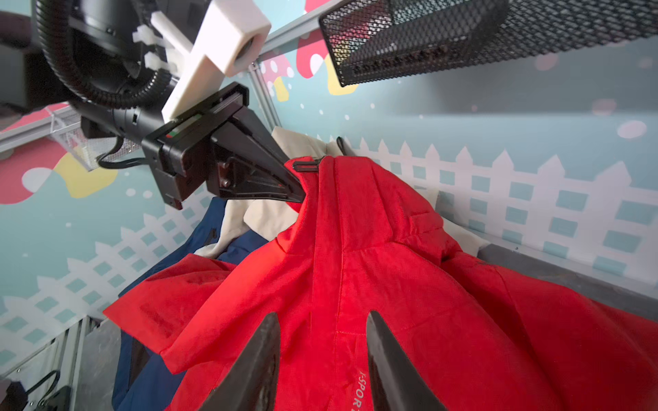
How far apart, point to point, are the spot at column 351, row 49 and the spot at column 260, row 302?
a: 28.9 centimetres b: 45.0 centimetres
a
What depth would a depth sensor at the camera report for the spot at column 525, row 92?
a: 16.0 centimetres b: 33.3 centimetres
b
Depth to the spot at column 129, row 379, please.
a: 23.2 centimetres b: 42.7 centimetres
b
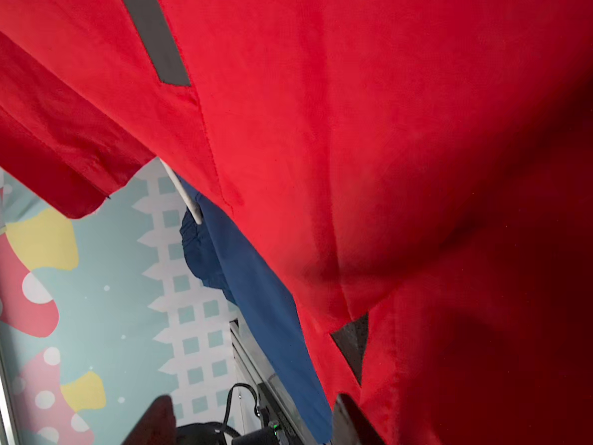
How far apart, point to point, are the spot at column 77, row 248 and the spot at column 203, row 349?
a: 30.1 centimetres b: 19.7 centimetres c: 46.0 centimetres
a
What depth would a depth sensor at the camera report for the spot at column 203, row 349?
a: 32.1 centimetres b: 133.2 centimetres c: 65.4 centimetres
c
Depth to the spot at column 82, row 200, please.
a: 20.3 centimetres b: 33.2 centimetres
a
